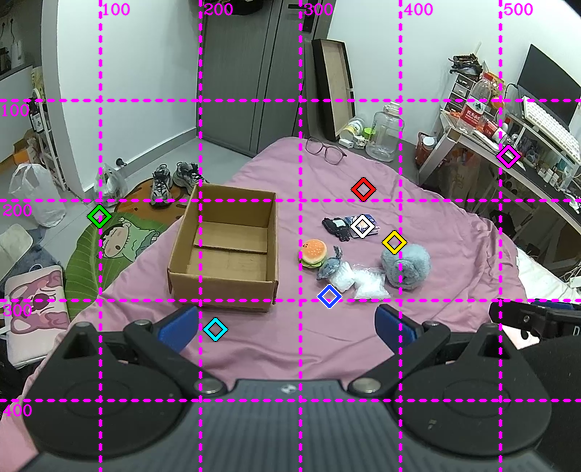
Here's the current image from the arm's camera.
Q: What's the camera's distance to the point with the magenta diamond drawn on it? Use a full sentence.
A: Along the camera's viewing axis, the point with the magenta diamond drawn on it is 678 mm out.
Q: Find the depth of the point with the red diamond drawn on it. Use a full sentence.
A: Relative to the camera, the point with the red diamond drawn on it sits at a depth of 722 mm.
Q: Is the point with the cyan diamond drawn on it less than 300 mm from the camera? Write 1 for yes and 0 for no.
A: 0
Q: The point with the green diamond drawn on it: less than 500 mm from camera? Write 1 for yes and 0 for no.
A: 0
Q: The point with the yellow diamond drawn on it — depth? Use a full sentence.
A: The estimated depth of the point with the yellow diamond drawn on it from the camera is 595 mm.
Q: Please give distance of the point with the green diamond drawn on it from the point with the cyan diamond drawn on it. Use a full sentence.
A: The point with the green diamond drawn on it and the point with the cyan diamond drawn on it are 1099 mm apart.
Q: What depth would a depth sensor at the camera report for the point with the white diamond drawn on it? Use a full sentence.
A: From where the picture was taken, the point with the white diamond drawn on it is about 599 mm away.
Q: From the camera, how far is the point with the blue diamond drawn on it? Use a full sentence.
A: Along the camera's viewing axis, the point with the blue diamond drawn on it is 474 mm out.
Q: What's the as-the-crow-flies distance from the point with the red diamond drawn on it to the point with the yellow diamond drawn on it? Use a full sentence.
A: The distance separating the point with the red diamond drawn on it and the point with the yellow diamond drawn on it is roughly 198 mm.
